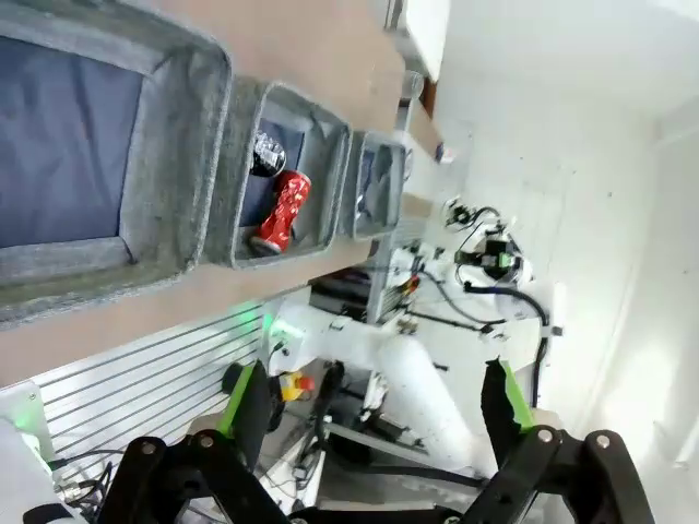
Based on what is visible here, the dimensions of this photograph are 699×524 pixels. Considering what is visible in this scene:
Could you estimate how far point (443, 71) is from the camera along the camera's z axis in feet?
10.716

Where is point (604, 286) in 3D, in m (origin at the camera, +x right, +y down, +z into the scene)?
(2.212, 0.162, 3.014)

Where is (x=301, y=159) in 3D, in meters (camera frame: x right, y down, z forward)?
(-0.086, -0.180, 0.641)

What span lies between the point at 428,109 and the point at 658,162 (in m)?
2.160

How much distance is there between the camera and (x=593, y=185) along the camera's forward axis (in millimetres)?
2958

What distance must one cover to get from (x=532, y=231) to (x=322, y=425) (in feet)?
8.947

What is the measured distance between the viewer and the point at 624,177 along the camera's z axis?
2.850m

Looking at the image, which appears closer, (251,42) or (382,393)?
(251,42)

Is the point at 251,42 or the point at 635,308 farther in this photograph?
the point at 635,308

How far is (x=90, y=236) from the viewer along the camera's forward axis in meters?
0.308

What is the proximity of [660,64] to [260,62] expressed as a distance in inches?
116.49

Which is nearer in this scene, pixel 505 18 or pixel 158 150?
pixel 158 150

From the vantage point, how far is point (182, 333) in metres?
0.687

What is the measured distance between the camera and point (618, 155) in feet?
9.322

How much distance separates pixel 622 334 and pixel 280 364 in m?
3.177

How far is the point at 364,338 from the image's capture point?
94.4 centimetres

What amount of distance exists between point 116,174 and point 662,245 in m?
3.444

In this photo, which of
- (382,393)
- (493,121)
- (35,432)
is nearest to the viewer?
(35,432)

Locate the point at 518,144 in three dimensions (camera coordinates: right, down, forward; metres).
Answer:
(1.435, -1.077, 3.144)

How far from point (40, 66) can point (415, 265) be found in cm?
201.5

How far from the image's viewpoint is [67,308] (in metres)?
0.222

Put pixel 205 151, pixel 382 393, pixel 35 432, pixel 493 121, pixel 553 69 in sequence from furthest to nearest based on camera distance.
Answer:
pixel 493 121 → pixel 553 69 → pixel 382 393 → pixel 35 432 → pixel 205 151

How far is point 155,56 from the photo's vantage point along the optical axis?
30.4cm
